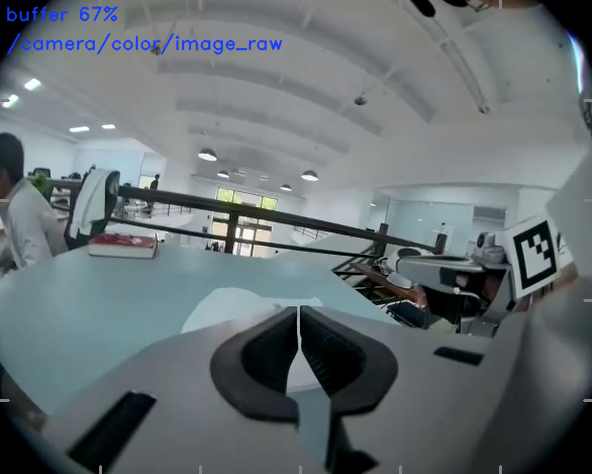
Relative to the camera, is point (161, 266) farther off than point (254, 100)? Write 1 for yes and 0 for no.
0

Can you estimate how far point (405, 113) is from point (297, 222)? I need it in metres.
3.84 m

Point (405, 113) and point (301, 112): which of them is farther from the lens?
point (301, 112)

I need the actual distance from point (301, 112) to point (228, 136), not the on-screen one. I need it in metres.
2.77 m

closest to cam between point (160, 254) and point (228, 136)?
point (160, 254)

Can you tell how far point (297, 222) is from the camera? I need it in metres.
1.07 m

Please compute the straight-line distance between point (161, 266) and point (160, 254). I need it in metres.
0.15 m

